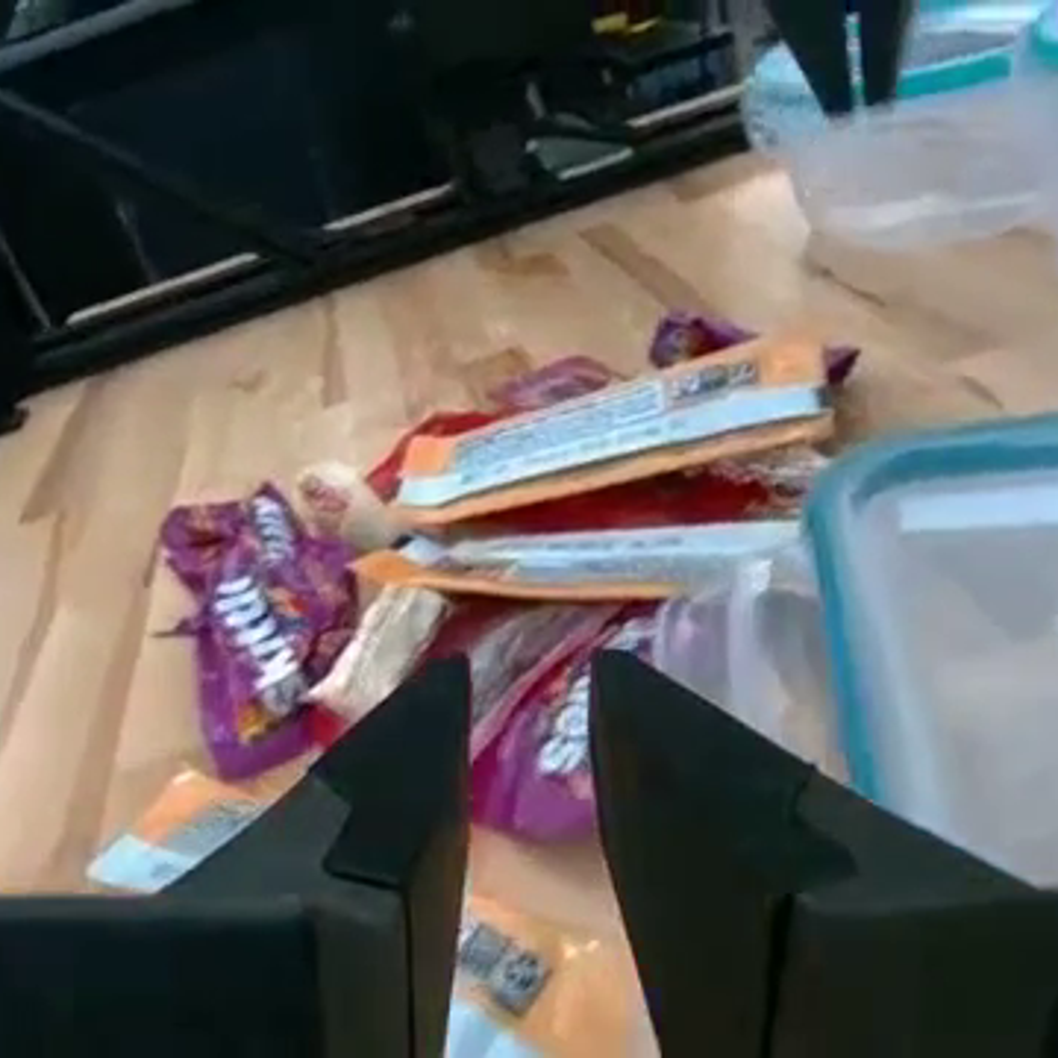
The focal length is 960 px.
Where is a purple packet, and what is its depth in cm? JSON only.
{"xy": [263, 574], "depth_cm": 29.8}
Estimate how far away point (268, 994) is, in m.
0.035
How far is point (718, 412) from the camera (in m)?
0.305
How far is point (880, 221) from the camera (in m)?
0.436
